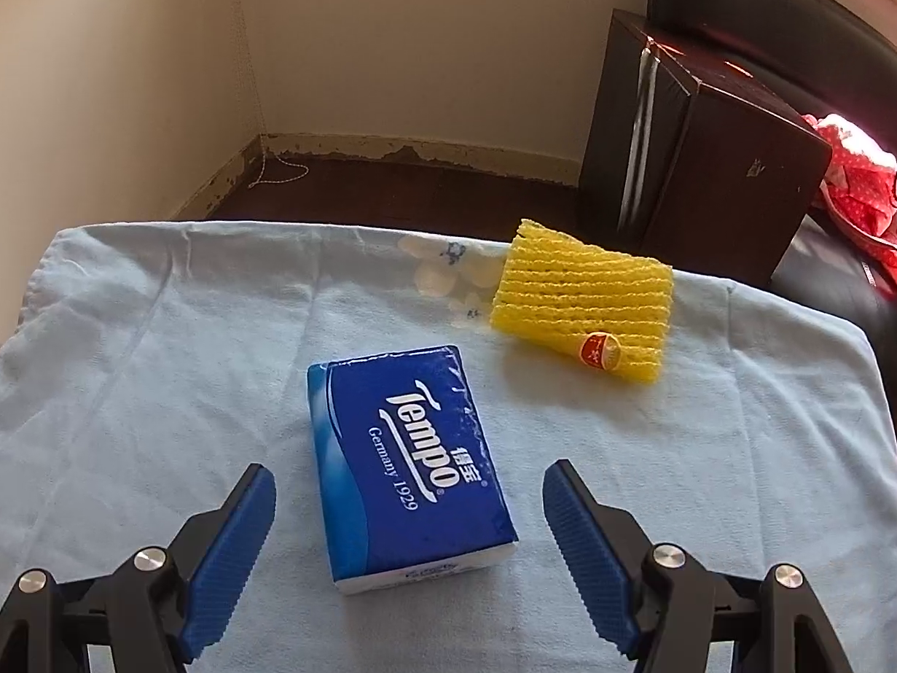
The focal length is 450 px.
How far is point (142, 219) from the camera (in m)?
0.87
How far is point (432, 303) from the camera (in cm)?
20.0
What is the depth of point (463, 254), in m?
0.20
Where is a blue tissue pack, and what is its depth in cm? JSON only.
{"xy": [414, 504], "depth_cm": 12.1}
